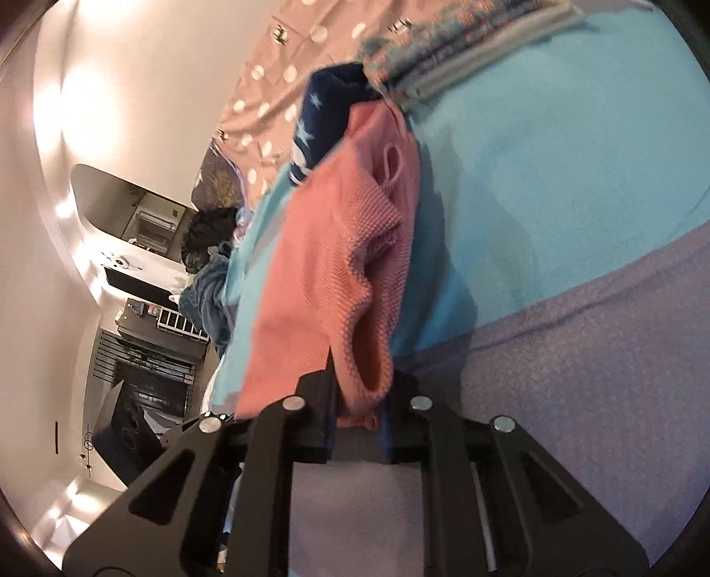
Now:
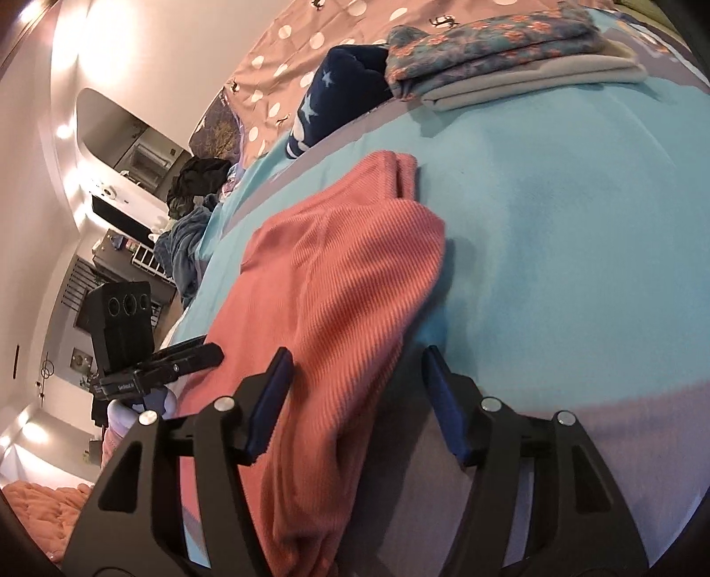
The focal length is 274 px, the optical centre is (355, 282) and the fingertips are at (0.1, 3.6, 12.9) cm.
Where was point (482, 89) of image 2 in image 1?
[454, 71]
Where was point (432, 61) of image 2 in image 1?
[406, 58]
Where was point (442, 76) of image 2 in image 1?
[417, 68]
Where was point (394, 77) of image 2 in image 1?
[379, 80]
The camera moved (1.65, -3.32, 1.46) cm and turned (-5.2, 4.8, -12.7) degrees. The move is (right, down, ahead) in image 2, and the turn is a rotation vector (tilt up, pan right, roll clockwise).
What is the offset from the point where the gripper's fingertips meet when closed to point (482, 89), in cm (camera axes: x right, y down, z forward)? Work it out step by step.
Match in image 1: (454, 71)
Lens distortion: too large to triangulate
Estimated depth ≈ 15.6 cm
Right of the camera ≈ 9.8 cm
Down from the camera ≈ -14.9 cm
Offset = (right, down, depth) - fingertips = (9.8, -14.9, 15.6) - (0.1, 3.6, 12.9) = (9.7, -18.5, 2.7) cm
Between the fingers? no
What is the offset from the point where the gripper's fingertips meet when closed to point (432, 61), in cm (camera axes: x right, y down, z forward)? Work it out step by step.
Match in image 1: (406, 58)
Lens distortion: too large to triangulate
Estimated depth ≈ 15.7 cm
Right of the camera ≈ 6.1 cm
Down from the camera ≈ -17.4 cm
Offset = (right, down, depth) - fingertips = (6.1, -17.4, 15.7) - (0.1, 3.6, 12.9) = (6.0, -21.0, 2.8) cm
Between the fingers? no
